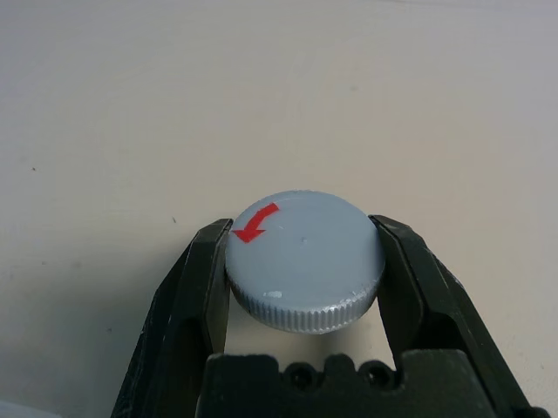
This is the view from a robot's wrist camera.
(1) Estimate the real-world distance between the red arrow and the cap.
Solution: Just about 0.021 m.
(2) How much jaw opening does the cap require?
Solution: My estimate is 0.048 m.
(3) Estimate the distance between the camera and the cap.
Solution: Somewhere near 0.105 m.
